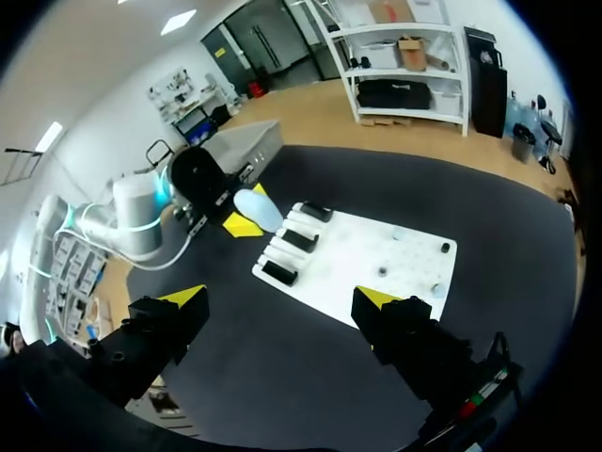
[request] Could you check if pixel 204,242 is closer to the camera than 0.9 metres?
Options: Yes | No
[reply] Yes
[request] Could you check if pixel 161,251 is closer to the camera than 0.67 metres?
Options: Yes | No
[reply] Yes
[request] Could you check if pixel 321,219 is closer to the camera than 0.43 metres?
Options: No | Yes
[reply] Yes
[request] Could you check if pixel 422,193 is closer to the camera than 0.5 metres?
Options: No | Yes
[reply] Yes
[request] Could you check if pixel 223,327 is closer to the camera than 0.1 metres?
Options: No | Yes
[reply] No
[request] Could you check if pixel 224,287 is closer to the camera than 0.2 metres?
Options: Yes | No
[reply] No
